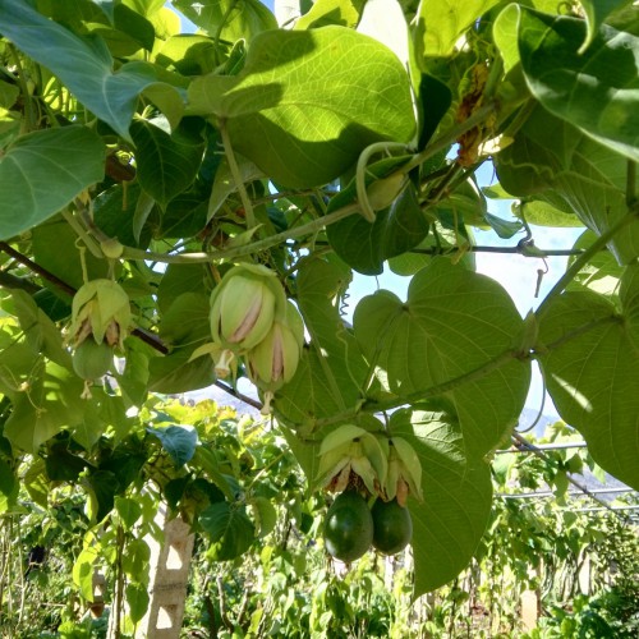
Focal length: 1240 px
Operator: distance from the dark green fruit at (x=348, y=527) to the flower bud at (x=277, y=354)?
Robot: ~15.8 centimeters
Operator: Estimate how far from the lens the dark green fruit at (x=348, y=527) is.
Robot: ~89.2 centimeters
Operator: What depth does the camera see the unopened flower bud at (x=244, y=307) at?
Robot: ~78.4 centimeters
